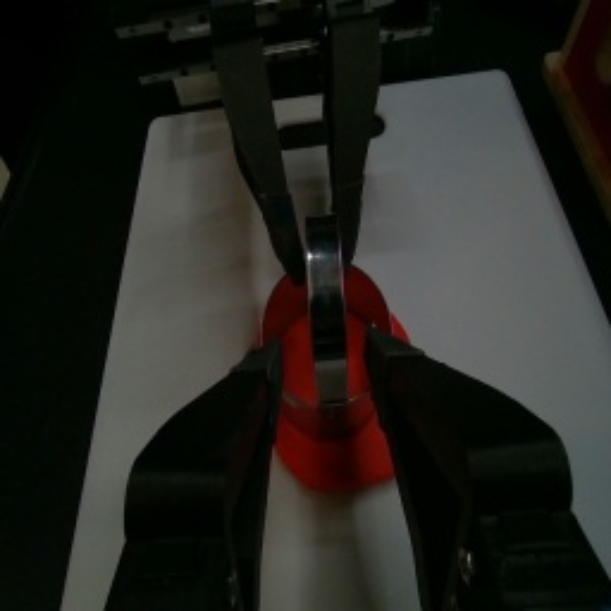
Prompt: Guess how far pixel (235, 433) is from the lens. (in mm)
Response: 82 mm

Prompt: I'd like to know the distance between pixel (249, 526) and pixel (235, 433). (in mm)
Response: 33 mm

Prompt: Give the depth of pixel (249, 526) relative to the camera. (in mm)
Response: 104 mm

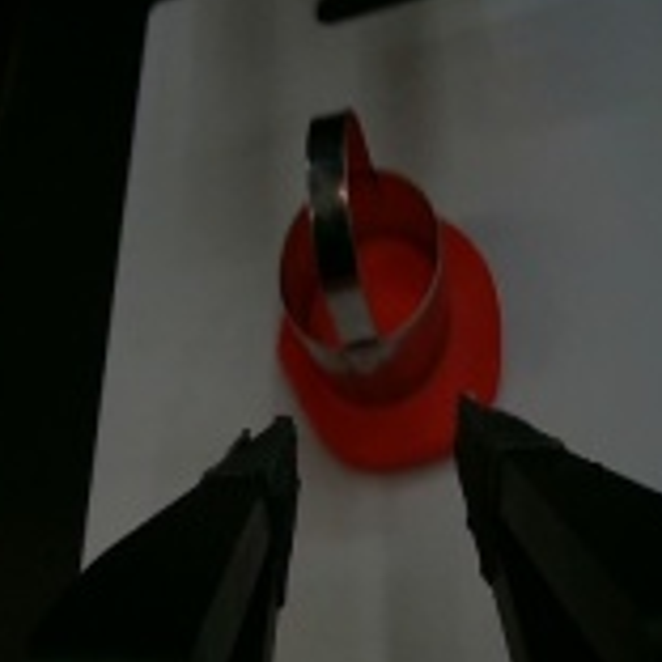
Prompt: Guess how far pixel (434, 575) is from the lens. (in mm)
Response: 236 mm

Prompt: I'd like to know the distance between pixel (120, 392) and pixel (434, 575). (in mm)
Response: 154 mm

Prompt: Give the depth of pixel (647, 401) relative to the camera. (in mm)
Response: 232 mm

